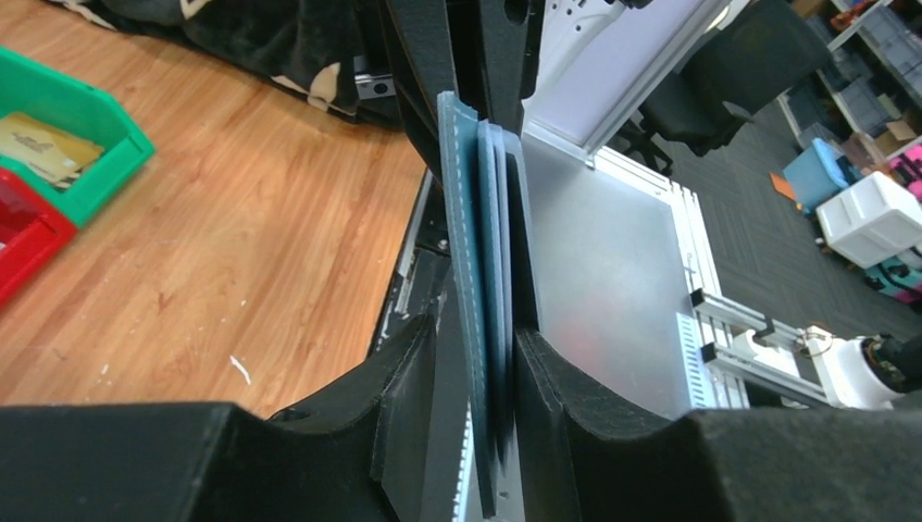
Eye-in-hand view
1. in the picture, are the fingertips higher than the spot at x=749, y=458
yes
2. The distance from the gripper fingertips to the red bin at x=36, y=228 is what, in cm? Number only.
44.2
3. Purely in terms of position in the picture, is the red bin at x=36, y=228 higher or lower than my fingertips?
higher
